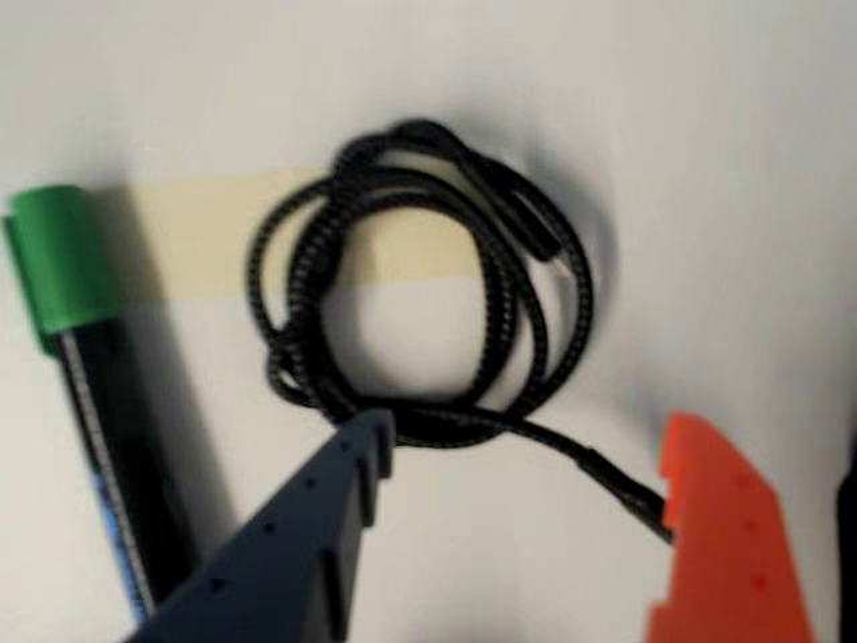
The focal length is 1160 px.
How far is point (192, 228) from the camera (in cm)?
27.1
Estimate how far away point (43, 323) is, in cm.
25.6
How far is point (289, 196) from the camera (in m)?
0.26
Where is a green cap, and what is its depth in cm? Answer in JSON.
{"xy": [59, 263], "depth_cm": 25.5}
